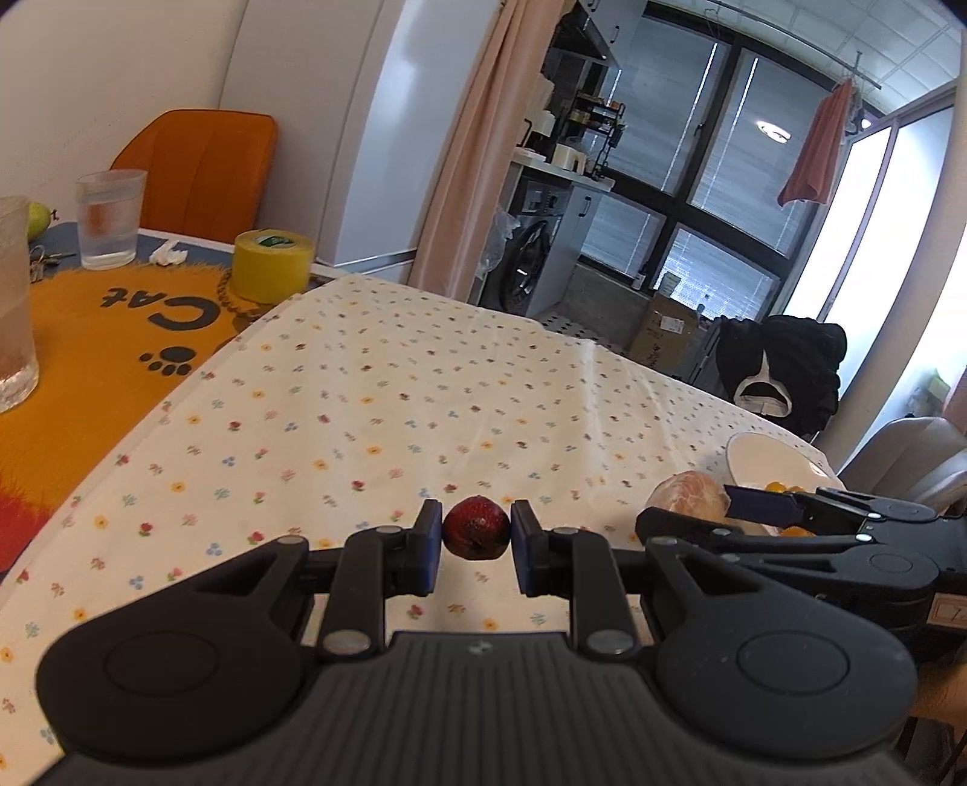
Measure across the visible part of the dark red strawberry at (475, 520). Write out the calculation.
Physical span ≈ 2.0 cm
Edge pixels: (475, 496), (475, 560)
Apparent span = 560 − 496 = 64 px
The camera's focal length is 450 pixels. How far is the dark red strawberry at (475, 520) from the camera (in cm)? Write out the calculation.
Distance = focal length × physical span / apparent span = 450 × 2.0 / 64 = 14.1 cm
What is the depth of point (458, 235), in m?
1.165
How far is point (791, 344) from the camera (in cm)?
104.0
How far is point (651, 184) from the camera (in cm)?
241.6
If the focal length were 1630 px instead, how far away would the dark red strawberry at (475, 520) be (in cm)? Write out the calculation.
Distance = focal length × physical span / apparent span = 1630 × 2.0 / 64 = 50.9 cm
